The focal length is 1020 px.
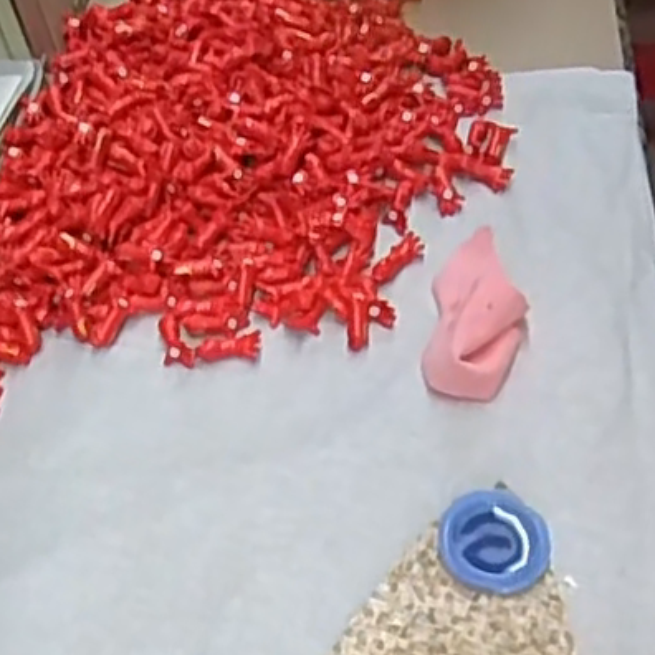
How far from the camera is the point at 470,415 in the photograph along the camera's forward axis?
32.1cm

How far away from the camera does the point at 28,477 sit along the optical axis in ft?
1.053

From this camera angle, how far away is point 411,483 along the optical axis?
30.9 cm

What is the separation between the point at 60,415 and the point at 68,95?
0.151 m

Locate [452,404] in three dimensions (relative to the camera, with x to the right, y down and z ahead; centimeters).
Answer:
(3.9, 2.4, 32.3)

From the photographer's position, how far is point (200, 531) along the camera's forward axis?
0.996 feet

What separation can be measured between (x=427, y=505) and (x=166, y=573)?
79mm

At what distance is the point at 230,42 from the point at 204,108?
50 millimetres

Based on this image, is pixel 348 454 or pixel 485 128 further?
pixel 485 128

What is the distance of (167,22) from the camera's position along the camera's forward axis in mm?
444

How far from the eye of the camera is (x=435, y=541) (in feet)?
0.956

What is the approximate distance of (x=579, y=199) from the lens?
380 mm

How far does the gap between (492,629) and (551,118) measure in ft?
0.695

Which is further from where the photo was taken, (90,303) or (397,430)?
(90,303)

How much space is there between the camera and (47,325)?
0.355 m

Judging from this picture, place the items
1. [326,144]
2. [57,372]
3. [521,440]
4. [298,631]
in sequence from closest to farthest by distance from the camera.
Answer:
[298,631] < [521,440] < [57,372] < [326,144]

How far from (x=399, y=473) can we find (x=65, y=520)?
103 millimetres

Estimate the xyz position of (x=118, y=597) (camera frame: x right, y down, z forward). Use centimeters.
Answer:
(-6.0, 7.8, 29.2)

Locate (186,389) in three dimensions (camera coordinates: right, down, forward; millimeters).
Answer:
(-48, 21, 339)

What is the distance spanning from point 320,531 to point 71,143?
191mm

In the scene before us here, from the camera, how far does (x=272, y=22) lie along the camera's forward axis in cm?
43.4

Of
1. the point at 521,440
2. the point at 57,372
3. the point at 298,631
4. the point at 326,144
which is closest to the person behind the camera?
the point at 298,631

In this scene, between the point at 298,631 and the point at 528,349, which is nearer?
the point at 298,631
